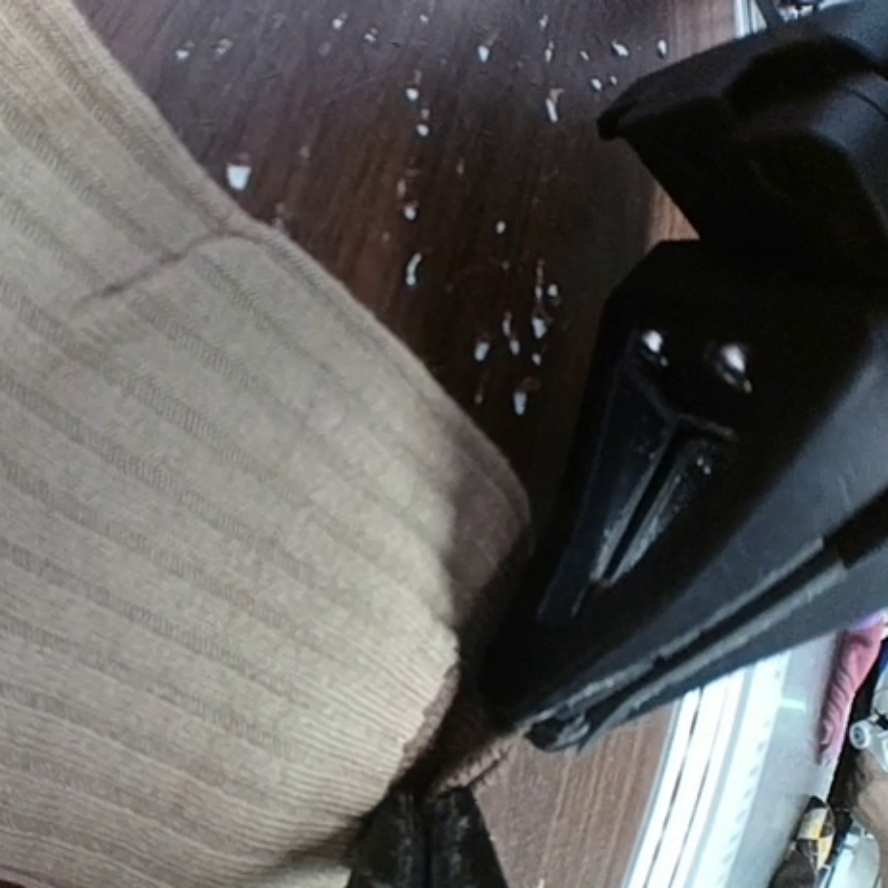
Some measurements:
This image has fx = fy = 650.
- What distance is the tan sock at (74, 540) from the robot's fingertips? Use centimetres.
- 6.8 cm.
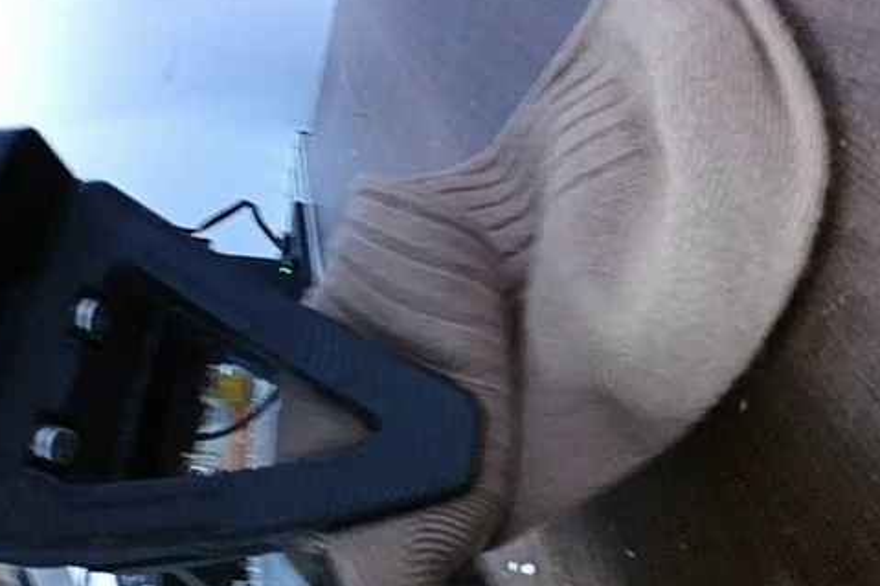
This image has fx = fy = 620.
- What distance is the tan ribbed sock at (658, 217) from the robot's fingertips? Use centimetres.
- 6.9 cm.
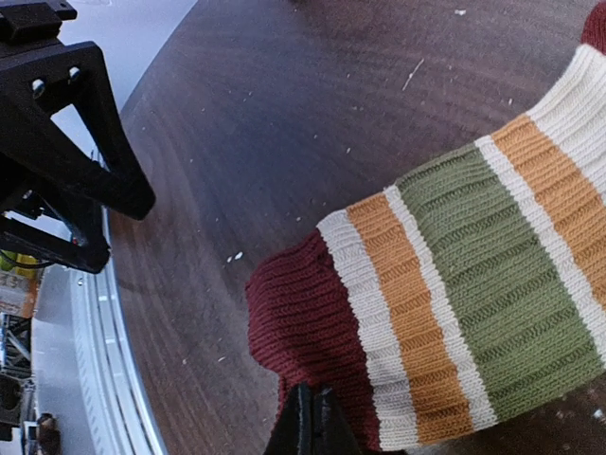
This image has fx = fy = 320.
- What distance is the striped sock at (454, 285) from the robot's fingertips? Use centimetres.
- 5.6 cm.
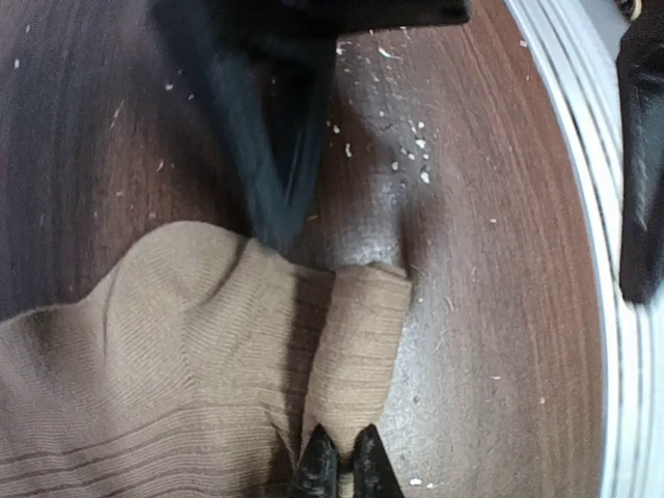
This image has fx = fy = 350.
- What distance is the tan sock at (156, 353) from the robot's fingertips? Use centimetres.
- 6.1 cm.
